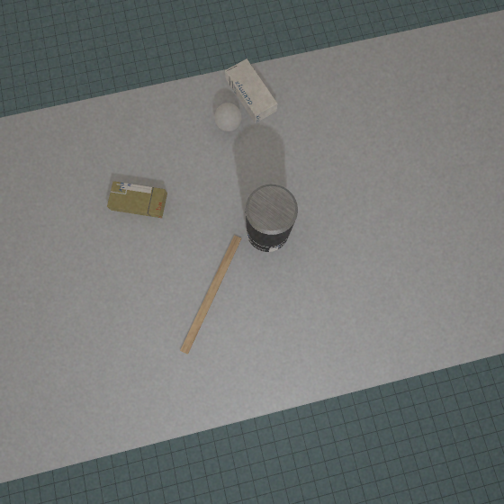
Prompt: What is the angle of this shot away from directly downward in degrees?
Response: 11 deg

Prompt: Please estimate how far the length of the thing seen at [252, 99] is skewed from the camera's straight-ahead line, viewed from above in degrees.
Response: 32 deg

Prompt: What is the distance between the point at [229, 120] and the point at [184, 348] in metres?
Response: 0.351 m

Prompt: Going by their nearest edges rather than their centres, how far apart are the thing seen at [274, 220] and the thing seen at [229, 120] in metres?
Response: 0.137 m

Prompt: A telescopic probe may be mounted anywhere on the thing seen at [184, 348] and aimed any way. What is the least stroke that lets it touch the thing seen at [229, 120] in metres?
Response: 0.167 m

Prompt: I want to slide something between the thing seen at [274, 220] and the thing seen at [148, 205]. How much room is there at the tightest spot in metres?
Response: 0.133 m

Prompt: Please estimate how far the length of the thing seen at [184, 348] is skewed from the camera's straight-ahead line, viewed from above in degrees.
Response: 23 deg

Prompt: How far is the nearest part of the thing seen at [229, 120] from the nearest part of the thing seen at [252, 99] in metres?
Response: 0.016 m

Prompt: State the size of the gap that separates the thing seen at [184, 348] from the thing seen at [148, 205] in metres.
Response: 0.114 m

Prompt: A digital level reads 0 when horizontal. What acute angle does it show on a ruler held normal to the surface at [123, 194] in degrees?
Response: 90 deg

